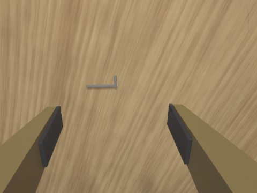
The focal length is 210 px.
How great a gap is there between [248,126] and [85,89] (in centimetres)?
22.6

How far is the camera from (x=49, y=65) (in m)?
0.258

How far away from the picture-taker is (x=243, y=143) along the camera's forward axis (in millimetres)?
314

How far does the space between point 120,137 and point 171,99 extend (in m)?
0.093

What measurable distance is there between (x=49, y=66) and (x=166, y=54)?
142 mm

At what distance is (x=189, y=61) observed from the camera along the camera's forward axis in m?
0.254

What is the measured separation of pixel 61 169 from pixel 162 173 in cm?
16.7

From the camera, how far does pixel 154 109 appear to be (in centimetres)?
28.7

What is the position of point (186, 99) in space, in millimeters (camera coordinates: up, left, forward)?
(-4, -74, 279)

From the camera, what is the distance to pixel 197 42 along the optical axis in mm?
243

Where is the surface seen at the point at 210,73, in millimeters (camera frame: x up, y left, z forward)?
(27, -98, 261)

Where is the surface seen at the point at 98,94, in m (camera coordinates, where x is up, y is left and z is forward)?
(0.002, 0.040, 0.277)

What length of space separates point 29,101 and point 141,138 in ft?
0.545

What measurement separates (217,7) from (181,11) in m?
0.036

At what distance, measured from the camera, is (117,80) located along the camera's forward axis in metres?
0.267

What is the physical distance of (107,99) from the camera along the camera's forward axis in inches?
11.06

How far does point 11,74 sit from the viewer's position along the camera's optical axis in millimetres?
264

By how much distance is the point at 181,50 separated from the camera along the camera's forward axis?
24.8 cm
